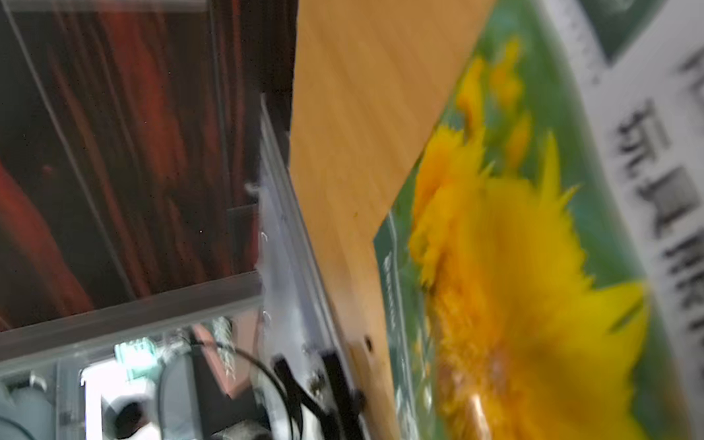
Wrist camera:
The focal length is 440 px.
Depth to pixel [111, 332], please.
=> 578 millimetres.
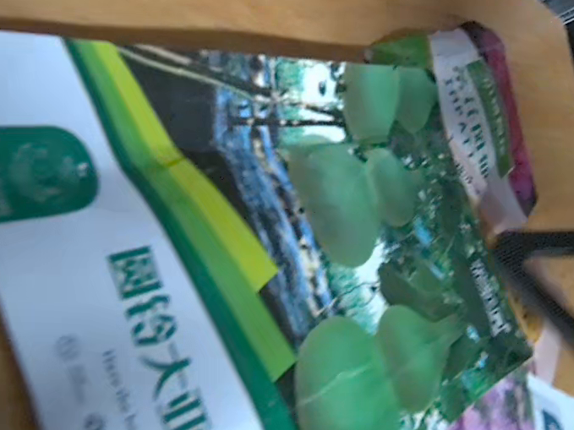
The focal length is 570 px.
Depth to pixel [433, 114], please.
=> 229 millimetres.
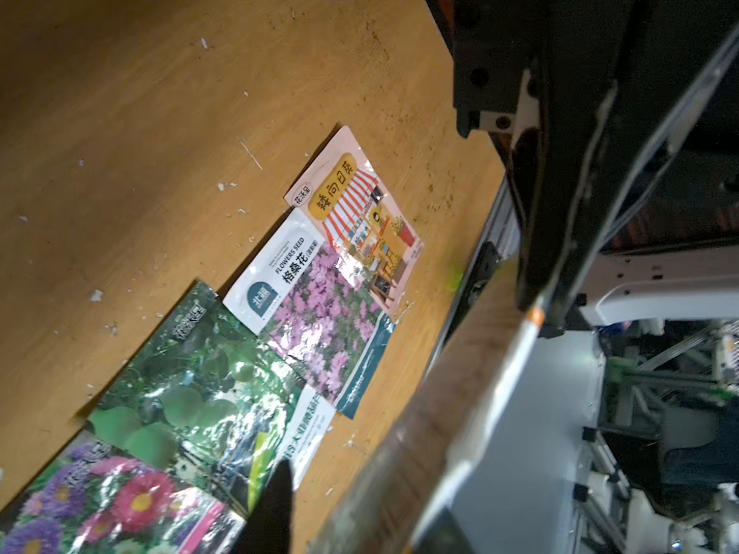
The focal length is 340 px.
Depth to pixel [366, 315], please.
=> 381 millimetres.
